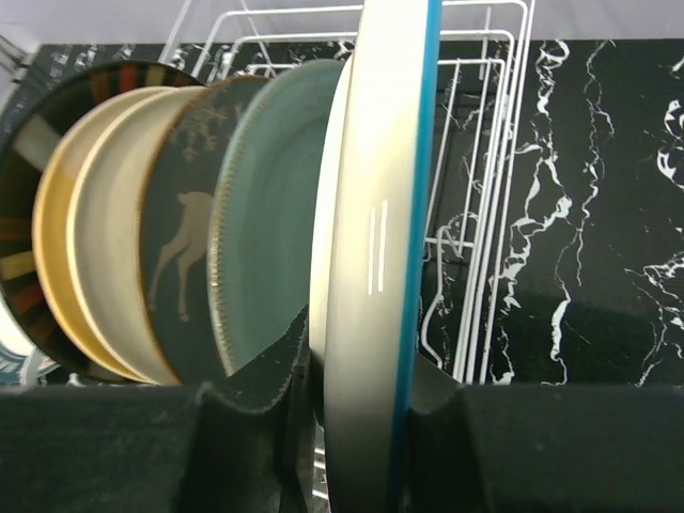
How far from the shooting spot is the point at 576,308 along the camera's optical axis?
32.6 centimetres

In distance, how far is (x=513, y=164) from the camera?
38.0 cm

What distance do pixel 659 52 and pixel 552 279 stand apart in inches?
9.60

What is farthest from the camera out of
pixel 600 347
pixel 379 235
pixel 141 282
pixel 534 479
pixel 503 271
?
pixel 503 271

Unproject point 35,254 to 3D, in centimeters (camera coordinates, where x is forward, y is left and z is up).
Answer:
(22.0, 16.5, 0.3)

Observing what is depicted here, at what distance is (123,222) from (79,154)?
0.043 meters

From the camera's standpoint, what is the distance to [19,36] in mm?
635

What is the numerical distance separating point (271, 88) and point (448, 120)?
26.8 centimetres

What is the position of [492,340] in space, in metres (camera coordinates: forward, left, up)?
(0.333, -0.116, -0.063)

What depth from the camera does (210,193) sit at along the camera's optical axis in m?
0.229

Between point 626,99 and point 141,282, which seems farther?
point 626,99

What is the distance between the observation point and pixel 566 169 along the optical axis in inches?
14.40

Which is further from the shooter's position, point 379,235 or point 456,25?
point 456,25

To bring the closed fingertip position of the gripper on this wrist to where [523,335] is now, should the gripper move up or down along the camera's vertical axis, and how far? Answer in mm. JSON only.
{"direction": "down", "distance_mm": 39}

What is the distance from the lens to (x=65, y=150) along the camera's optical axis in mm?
227

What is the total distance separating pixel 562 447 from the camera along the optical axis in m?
0.031

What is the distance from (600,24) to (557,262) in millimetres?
238

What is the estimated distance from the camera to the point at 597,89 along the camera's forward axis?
0.384m

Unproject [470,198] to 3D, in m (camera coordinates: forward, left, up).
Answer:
(0.379, -0.113, 0.057)

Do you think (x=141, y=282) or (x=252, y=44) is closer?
(x=141, y=282)

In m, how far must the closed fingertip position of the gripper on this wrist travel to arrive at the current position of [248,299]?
0.048

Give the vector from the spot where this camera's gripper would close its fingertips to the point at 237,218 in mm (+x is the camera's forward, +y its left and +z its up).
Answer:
(21, 42, 37)

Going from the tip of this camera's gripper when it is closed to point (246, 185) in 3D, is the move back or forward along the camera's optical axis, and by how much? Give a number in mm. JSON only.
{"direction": "forward", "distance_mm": 25}

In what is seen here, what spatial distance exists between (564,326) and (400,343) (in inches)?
12.01

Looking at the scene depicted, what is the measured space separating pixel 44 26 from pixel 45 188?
0.552 metres

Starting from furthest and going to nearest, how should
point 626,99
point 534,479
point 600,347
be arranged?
point 626,99 → point 600,347 → point 534,479

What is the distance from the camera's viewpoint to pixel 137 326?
245mm
